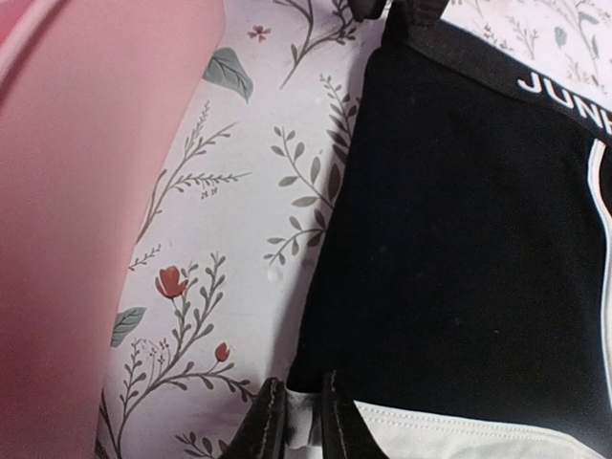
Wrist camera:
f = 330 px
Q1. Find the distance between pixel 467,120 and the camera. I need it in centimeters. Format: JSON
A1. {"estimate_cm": 11.5}

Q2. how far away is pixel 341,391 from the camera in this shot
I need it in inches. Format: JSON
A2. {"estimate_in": 3.1}

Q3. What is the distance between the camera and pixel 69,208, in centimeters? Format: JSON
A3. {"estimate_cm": 6.1}

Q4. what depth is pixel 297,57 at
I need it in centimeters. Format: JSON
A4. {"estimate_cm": 12.9}

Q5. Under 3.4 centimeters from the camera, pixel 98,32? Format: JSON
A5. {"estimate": false}

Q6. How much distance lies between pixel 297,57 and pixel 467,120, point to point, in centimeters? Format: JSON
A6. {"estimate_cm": 7.6}

